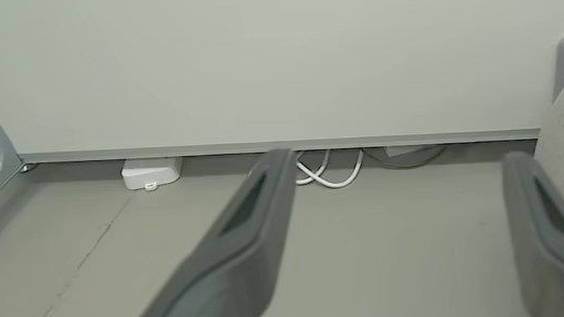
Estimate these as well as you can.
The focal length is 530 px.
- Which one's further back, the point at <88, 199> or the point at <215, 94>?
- The point at <88, 199>.
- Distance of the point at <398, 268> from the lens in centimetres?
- 72.0 cm.
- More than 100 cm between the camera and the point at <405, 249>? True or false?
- False.
